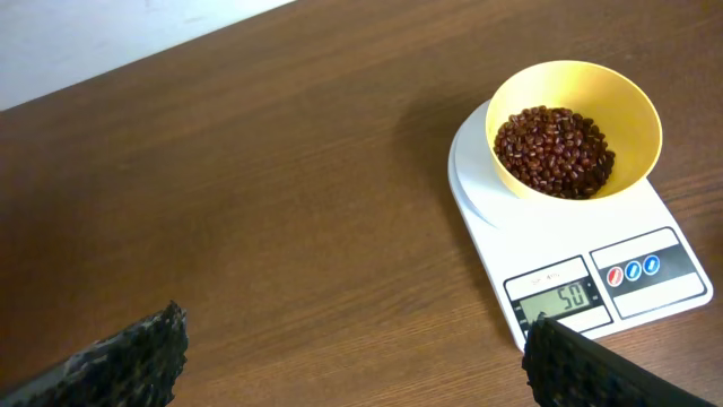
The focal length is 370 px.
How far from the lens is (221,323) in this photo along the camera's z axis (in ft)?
1.15

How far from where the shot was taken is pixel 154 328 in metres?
0.08

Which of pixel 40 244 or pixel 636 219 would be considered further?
pixel 40 244

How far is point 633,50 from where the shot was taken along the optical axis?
377 mm

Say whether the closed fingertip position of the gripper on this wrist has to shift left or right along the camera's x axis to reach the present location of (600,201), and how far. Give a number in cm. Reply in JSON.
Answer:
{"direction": "right", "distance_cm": 16.5}

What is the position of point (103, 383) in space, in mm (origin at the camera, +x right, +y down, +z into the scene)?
(-47, 33, 66)

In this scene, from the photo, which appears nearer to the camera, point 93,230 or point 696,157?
point 696,157

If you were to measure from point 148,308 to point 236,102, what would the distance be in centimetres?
25.0

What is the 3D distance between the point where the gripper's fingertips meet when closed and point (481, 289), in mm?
253

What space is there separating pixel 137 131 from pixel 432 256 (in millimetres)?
391

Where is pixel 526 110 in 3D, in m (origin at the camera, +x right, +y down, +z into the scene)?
(0.145, -0.083, 0.321)

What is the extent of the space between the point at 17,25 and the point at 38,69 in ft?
0.22

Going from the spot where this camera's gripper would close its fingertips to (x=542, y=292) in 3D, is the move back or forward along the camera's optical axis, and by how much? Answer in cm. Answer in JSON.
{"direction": "forward", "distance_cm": 19.8}

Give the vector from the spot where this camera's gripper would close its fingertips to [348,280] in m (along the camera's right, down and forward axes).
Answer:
(-0.012, 0.038, 0.249)

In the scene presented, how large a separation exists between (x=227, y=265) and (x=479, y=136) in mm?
275

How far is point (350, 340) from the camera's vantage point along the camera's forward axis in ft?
1.07

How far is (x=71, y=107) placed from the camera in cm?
49.2

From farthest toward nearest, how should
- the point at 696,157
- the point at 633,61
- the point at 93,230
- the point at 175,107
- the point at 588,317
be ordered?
the point at 175,107, the point at 93,230, the point at 633,61, the point at 696,157, the point at 588,317

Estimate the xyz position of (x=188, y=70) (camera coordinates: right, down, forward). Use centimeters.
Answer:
(-22.8, -17.5, 47.8)

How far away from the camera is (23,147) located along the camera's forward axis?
0.48 meters

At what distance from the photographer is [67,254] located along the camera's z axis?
0.41 meters

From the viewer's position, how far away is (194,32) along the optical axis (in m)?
0.49

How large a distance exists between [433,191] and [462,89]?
12.3 centimetres

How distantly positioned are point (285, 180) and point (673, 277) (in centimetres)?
35.4

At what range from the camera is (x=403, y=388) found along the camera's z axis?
0.998 feet

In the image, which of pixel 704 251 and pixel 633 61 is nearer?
pixel 704 251

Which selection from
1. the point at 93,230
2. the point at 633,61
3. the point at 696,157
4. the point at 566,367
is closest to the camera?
the point at 566,367
